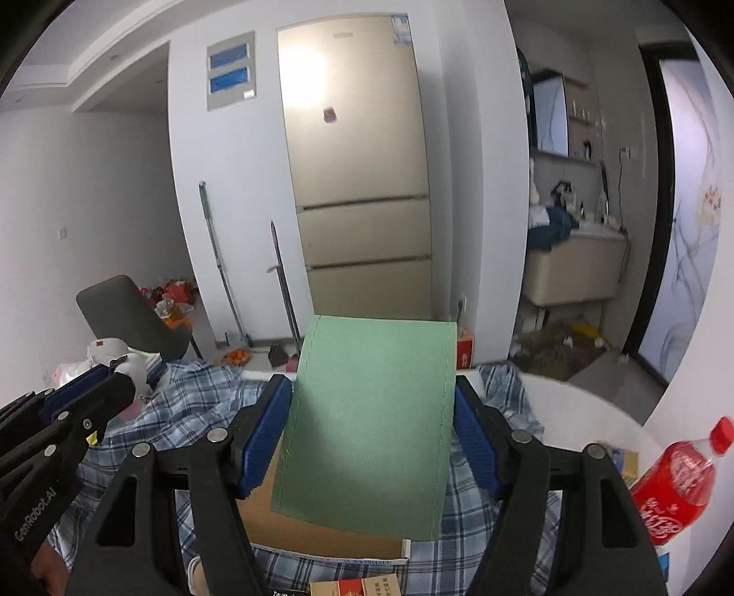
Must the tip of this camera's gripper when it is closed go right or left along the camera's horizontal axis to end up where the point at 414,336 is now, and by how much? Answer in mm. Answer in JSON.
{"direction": "right", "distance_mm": 19}

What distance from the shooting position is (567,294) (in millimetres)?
1256

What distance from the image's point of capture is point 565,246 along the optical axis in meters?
1.106

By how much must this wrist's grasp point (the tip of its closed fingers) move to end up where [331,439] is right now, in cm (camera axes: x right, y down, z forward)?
(-1.4, 1.5, -3.0)

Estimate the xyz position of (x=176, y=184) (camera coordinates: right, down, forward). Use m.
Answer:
(-1.204, -0.777, 1.374)

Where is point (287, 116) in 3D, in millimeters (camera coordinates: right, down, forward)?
(-293, -707, 850)

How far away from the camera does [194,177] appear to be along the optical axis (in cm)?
136.8

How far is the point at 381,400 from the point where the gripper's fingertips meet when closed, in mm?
23

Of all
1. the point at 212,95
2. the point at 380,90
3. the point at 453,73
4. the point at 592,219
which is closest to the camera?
the point at 380,90

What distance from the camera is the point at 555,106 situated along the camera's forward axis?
3.844 feet

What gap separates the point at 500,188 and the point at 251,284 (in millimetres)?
1514

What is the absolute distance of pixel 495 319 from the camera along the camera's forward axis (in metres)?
1.341

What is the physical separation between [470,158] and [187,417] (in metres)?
1.395

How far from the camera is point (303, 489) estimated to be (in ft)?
0.290

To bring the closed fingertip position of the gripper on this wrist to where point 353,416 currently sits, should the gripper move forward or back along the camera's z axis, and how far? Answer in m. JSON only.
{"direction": "back", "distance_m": 0.025}

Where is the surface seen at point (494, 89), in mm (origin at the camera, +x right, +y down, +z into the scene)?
(542, -915, 836)

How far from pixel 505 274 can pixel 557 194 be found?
76.3 cm

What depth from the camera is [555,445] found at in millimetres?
306

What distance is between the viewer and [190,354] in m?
1.369

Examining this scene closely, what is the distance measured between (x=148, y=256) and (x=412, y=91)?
118.35 inches

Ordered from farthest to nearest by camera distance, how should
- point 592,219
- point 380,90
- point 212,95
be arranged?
point 592,219 > point 212,95 > point 380,90

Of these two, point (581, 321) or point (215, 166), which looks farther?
point (581, 321)

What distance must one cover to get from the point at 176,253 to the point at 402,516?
362.4 centimetres

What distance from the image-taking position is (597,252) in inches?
43.78

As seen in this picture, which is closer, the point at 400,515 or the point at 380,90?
the point at 400,515

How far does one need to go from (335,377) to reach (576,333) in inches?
86.55
